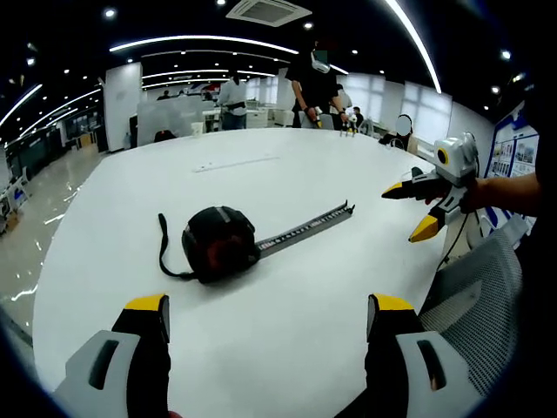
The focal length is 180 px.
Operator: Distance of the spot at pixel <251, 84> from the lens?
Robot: The spot at pixel <251, 84> sits 538.7 centimetres from the camera.
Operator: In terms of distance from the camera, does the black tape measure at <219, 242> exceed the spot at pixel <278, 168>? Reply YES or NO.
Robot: NO
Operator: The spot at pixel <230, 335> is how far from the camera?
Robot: In this image, the depth of the spot at pixel <230, 335> is roughly 16.2 centimetres.
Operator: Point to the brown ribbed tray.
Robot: I'd need a view that shows the brown ribbed tray, and this one doesn't.
